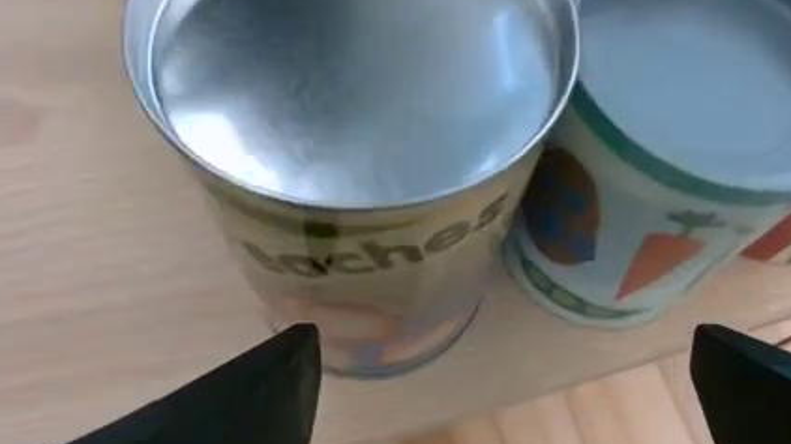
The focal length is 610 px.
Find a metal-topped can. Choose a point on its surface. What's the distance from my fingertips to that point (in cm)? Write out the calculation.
Where the fingertips would meet: pixel (518, 346), depth ≈ 10.9 cm
Metal-topped can: pixel (351, 90), depth ≈ 9.2 cm
Ahead = object depth - fingertip depth = 9.2 - 10.9 = -1.7 cm
Right of the fingertips ≈ -2.7 cm
Down from the fingertips ≈ -4.1 cm
Total distance = √(ahead² + right² + down²) = √((-1.7)² + (-2.7)² + (-4.1)²) = 5.2 cm
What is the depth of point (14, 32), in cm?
20.8
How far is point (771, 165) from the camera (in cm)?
11.3
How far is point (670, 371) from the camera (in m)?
0.333
